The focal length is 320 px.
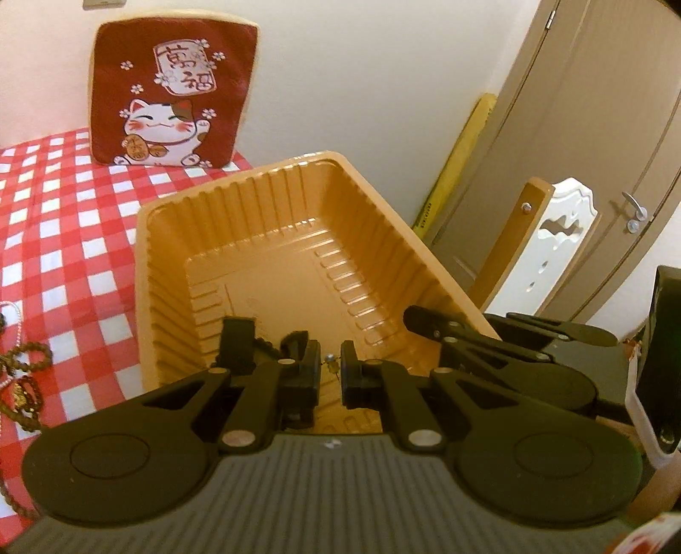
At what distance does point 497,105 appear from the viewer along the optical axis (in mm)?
1147

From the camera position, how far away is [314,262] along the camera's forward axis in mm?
313

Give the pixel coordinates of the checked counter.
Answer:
(68,213)

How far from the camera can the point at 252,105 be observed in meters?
0.660

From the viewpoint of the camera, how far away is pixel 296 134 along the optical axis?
80.4 cm

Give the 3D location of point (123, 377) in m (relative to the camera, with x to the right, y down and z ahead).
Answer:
(-0.162, 0.085, 0.198)

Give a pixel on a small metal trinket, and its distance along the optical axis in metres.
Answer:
(331, 365), 0.240 metres

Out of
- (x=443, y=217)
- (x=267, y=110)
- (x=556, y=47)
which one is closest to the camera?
(x=267, y=110)

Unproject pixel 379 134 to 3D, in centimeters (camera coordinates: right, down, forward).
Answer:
(16.4, -45.7, 99.5)

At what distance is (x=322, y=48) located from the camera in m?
0.638

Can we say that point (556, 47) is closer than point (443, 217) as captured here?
Yes

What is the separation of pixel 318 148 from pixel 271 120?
0.659 ft

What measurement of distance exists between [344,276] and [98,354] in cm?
23.5

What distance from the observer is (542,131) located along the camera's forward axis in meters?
1.018

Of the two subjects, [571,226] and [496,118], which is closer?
[571,226]

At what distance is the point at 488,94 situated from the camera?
44.39 inches

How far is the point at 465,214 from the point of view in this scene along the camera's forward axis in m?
1.419

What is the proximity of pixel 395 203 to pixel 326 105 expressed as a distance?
68.7cm

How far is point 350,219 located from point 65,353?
0.959 ft
